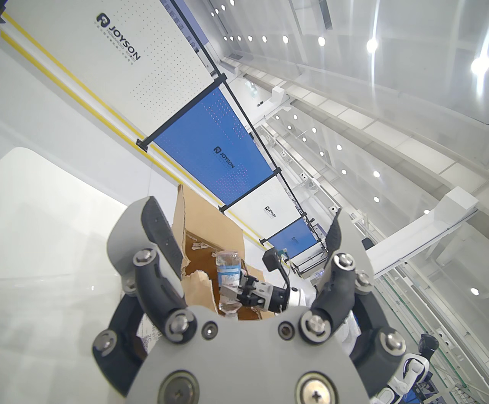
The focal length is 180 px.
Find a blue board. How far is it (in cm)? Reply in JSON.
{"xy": [209, 142], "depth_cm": 223.1}
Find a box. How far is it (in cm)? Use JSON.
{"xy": [203, 232], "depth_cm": 49.5}
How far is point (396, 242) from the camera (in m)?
5.819
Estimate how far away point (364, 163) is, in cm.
836.8
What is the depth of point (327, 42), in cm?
754.8
